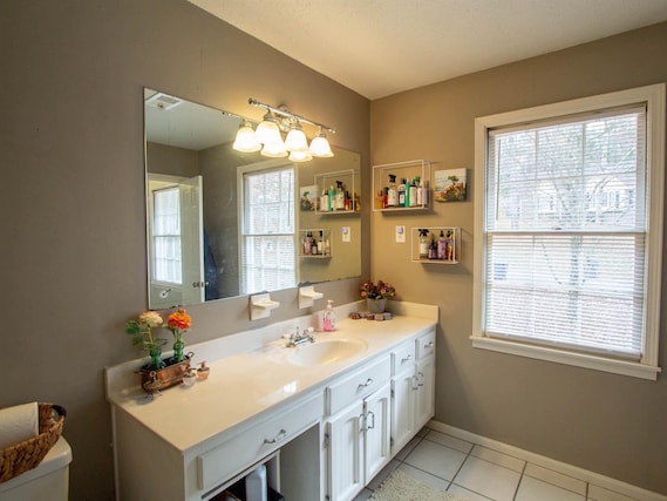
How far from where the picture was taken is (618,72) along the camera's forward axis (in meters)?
1.73

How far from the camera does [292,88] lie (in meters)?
2.03

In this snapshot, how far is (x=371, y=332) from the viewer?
83.1 inches

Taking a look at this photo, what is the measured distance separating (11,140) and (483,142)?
2.27 metres

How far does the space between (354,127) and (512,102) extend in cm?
106

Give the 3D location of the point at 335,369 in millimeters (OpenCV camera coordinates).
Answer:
(13, 534, 1520)

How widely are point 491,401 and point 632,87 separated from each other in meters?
1.99

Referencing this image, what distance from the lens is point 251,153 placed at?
6.06 feet

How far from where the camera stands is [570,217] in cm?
189

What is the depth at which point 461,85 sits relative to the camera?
7.32 feet

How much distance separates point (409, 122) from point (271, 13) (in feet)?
3.98

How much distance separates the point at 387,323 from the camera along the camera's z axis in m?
2.32

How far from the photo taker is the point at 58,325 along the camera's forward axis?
1.23 meters

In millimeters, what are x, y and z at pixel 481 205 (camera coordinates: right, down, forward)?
(971, -292, 2164)

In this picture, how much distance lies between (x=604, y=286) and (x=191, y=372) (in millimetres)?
2156

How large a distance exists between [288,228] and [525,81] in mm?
1702

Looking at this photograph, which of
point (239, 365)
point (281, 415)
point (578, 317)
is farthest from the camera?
point (578, 317)

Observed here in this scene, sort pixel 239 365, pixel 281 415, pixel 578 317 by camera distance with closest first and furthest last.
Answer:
pixel 281 415, pixel 239 365, pixel 578 317

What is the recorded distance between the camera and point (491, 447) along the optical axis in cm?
218

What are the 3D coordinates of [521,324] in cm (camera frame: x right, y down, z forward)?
(120, 47, 209)

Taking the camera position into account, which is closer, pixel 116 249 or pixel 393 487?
pixel 116 249

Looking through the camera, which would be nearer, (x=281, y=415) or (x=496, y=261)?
(x=281, y=415)

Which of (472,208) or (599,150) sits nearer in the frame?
(599,150)
